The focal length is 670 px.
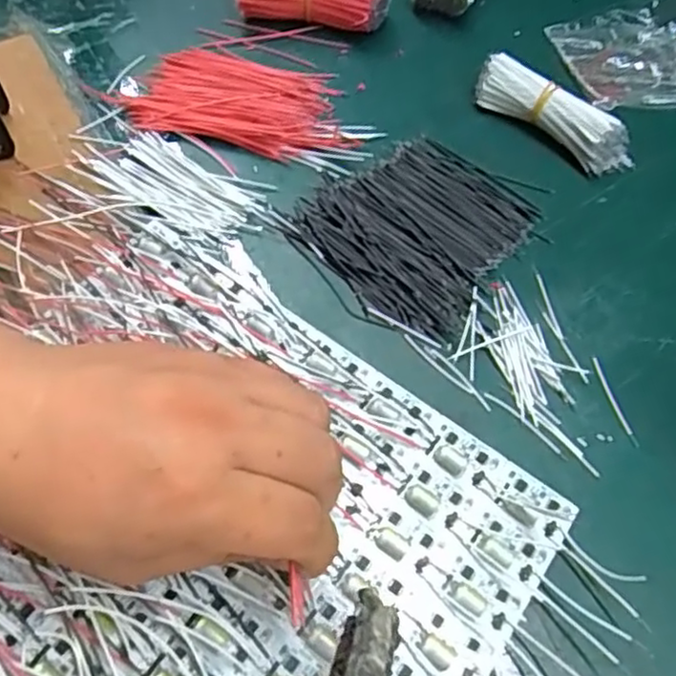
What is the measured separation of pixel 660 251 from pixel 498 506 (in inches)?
6.79

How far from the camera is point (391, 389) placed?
1.012 ft

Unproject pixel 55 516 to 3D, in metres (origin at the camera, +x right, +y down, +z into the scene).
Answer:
(-0.083, 0.052, 0.198)

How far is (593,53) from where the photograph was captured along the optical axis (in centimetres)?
43.2

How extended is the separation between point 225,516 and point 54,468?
5.2 cm

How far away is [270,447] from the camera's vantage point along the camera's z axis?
213 millimetres

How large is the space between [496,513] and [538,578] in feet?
0.10

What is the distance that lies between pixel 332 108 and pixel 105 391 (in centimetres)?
25.2

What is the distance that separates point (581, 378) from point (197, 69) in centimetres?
28.1

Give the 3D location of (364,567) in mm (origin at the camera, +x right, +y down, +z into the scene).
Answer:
(10, 91, 267)

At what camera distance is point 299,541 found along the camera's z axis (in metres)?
0.21

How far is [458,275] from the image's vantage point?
1.105 feet

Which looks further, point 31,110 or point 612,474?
point 31,110

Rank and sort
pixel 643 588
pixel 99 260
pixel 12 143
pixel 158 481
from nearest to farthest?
1. pixel 158 481
2. pixel 643 588
3. pixel 99 260
4. pixel 12 143

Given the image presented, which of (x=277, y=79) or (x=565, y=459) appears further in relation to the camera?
(x=277, y=79)

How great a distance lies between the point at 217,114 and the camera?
1.259ft

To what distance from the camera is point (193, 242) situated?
1.118ft

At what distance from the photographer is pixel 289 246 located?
35.0cm

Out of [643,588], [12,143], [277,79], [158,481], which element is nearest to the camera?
[158,481]

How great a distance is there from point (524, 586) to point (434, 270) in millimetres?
152

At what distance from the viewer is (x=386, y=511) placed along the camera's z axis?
0.28 metres

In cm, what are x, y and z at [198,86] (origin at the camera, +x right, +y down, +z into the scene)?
(-8.2, -14.7, 39.2)

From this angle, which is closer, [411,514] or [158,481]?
[158,481]
